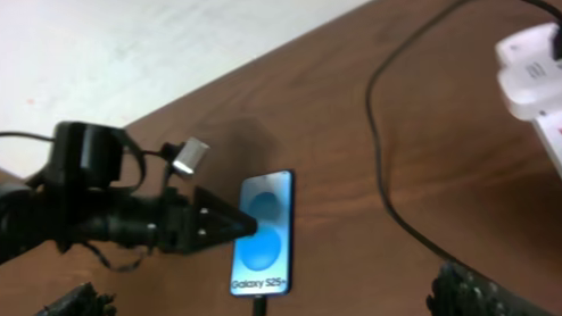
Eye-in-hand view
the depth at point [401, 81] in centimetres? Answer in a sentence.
The camera is 46.3 centimeters from point [401, 81].
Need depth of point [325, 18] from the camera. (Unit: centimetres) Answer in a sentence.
The depth is 59.3 centimeters.
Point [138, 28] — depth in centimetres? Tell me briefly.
Maybe 60.8 centimeters.
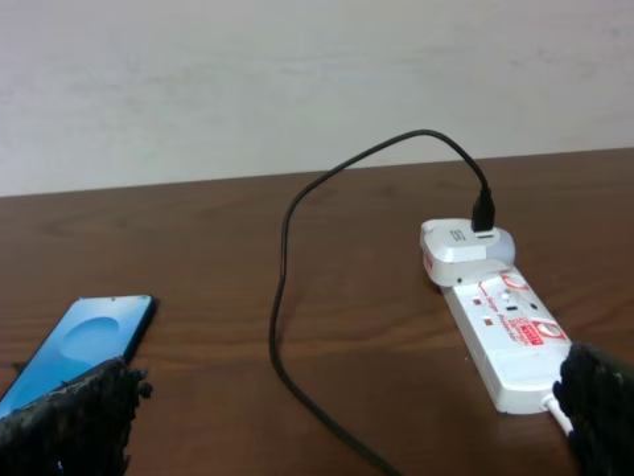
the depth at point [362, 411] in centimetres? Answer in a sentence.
The camera is 27.3 centimeters from point [362, 411].
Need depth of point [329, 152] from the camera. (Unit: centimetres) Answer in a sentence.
The depth is 58.5 centimeters.
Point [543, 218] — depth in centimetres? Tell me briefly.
Maybe 44.7 centimeters.
